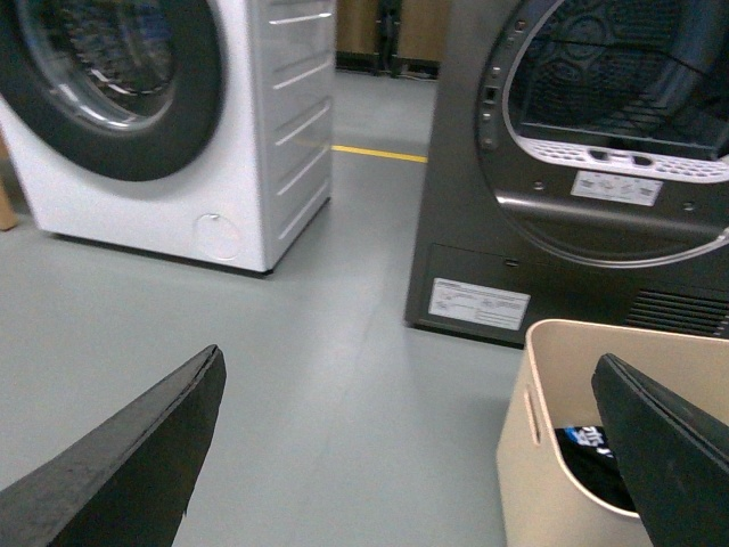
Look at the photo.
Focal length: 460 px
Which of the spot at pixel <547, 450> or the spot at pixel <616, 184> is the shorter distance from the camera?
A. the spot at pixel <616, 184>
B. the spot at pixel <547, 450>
B

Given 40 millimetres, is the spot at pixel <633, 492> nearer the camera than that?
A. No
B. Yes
A

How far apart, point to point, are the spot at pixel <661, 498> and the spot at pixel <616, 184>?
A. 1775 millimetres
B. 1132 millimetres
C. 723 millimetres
C

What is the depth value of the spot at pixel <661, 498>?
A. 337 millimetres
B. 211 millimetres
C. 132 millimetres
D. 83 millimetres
D

